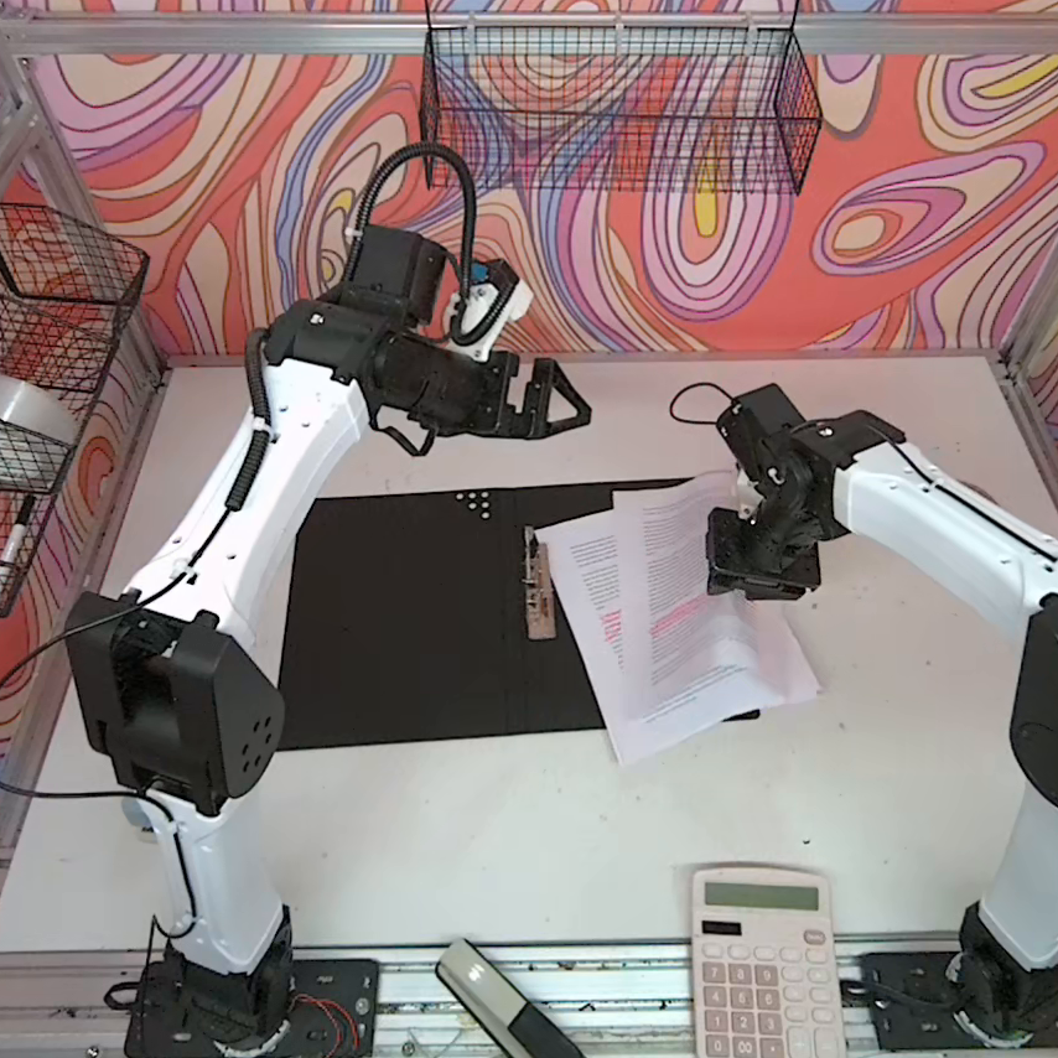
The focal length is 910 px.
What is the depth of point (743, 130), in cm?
104.4
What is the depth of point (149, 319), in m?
1.217
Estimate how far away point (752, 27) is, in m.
0.901
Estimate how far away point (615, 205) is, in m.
1.113
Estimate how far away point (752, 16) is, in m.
0.923
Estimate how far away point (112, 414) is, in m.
1.182
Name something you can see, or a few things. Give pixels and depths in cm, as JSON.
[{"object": "white desk calculator", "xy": [767, 990], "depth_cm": 73.9}]
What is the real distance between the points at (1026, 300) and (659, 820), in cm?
86.2
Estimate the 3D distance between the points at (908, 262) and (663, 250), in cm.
32.1
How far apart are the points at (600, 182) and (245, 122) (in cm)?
41.1
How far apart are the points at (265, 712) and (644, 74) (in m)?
0.783
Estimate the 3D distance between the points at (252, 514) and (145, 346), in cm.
82.0
